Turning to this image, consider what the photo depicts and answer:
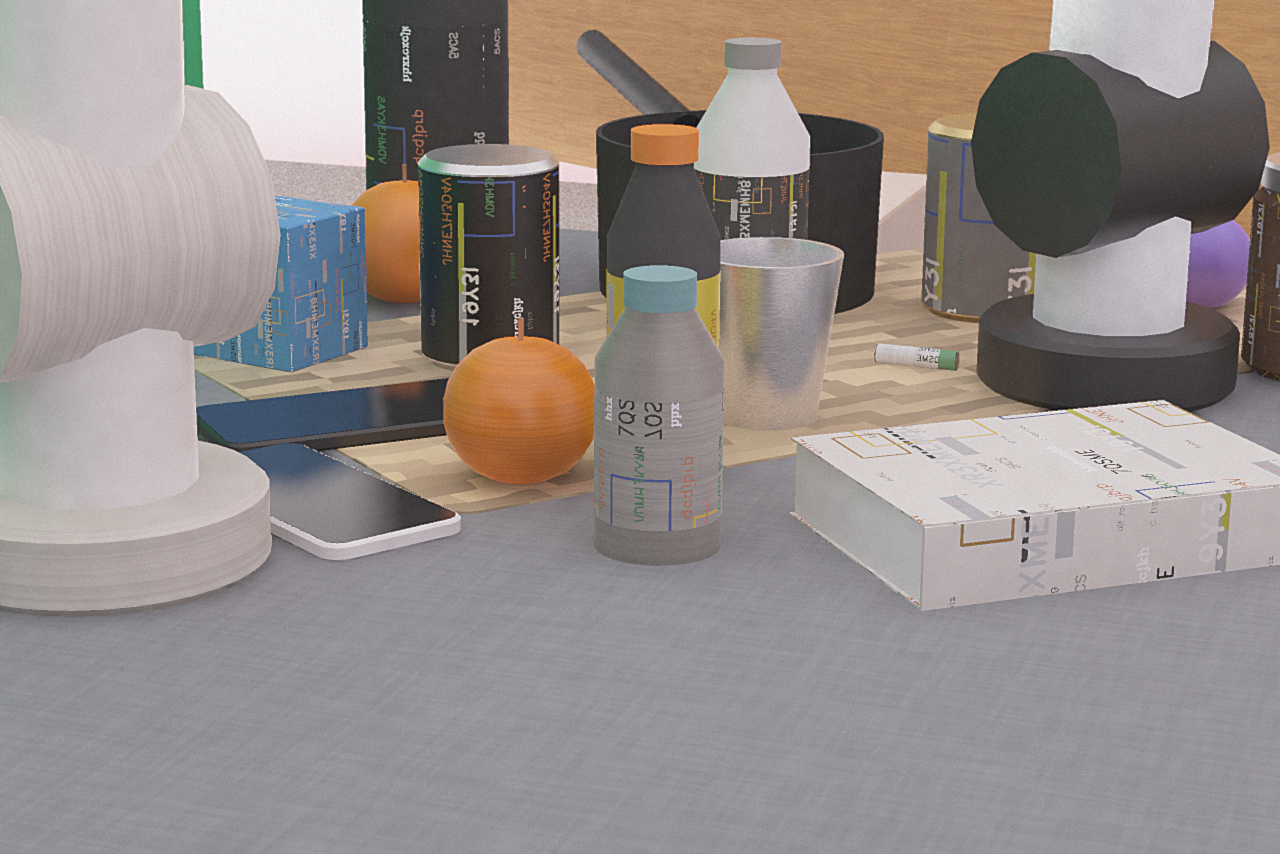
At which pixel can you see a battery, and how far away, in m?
[917,357], 1.322 m

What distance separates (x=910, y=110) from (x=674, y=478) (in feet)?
15.504

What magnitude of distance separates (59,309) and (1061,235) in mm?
524

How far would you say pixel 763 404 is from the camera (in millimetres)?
1205

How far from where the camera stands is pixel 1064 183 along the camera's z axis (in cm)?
122.5

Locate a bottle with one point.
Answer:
[658,426]

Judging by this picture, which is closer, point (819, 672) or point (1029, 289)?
point (819, 672)

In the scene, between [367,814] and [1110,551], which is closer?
[367,814]

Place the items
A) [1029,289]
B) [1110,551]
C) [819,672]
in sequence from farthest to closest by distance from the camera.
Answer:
[1029,289]
[1110,551]
[819,672]

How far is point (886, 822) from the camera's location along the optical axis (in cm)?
79.0

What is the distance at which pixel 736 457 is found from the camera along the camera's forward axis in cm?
116.7

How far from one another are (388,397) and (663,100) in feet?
1.352

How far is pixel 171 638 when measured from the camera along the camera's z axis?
94.0 cm

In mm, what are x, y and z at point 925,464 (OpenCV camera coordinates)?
(119, 16, 1043)

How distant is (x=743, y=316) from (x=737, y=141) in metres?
0.155

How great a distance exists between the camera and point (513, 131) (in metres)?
6.685

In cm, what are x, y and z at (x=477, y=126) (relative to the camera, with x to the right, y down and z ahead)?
(-9.7, -18.0, 149.4)

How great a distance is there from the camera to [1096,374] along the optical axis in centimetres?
123.2

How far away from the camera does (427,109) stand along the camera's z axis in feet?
4.861
